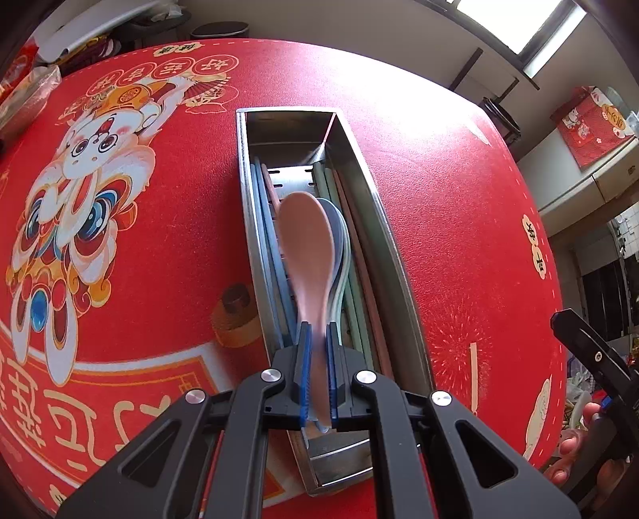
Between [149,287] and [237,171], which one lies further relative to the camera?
[237,171]

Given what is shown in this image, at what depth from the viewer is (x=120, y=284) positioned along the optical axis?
0.142m

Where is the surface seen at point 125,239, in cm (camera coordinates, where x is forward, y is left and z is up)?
(15.3, 15.4, 2.1)

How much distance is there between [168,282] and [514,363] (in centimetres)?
35.6

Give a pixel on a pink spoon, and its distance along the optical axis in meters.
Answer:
(305, 248), 0.131 meters

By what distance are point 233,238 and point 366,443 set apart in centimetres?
18.3

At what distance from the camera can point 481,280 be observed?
8.80 inches

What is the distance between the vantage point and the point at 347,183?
0.647 ft

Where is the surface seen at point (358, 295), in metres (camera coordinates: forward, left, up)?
(0.180, -0.030, -0.022)

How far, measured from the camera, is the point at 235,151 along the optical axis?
0.203 m

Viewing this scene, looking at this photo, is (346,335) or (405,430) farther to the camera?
(346,335)

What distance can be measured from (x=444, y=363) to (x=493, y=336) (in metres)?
0.079

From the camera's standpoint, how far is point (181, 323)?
5.79 inches

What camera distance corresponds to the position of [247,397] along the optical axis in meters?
0.067

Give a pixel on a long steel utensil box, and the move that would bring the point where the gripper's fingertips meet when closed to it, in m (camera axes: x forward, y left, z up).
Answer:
(361, 168), offset (0.044, -0.034, 0.109)

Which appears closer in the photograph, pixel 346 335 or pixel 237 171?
pixel 346 335

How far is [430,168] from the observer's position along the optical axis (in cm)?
26.1

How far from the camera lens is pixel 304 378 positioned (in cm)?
7.9

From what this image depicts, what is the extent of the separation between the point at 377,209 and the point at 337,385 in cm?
12.5
